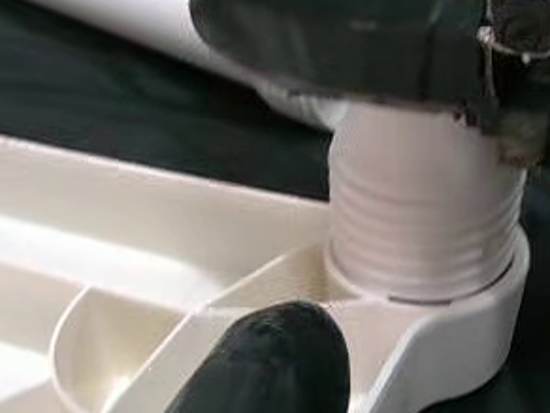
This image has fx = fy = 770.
> Depth to point <373, 187>, please. Measure in cm. Format: JSON
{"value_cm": 17.3}
> Point <387, 336> or point <532, 40>: which one is nearer the camera? Format: JSON
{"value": "point <532, 40>"}
> the camera and point <14, 200> less than 50 cm apart? Format: JSON
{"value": true}
> So how far away from us is point <379, 321> in this picture, in cm? Format: JSON
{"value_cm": 18.1}
> Between point <183, 281> and point <89, 57>, which is at greater depth? Format: JSON
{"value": "point <89, 57>"}
> Between point <379, 321> and point <532, 40>, how far is it, in cm? Format: JSON
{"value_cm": 8.7}
